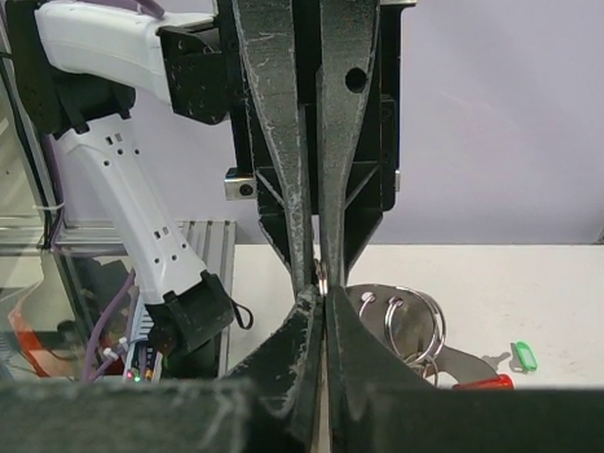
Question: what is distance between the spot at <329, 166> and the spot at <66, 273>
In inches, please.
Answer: about 32.8 inches

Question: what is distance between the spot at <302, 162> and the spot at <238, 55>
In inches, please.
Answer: about 1.8 inches

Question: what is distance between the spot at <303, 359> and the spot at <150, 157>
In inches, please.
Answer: about 30.3 inches

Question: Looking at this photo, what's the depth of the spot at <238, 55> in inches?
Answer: about 7.2 inches

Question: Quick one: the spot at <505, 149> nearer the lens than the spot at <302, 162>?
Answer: no

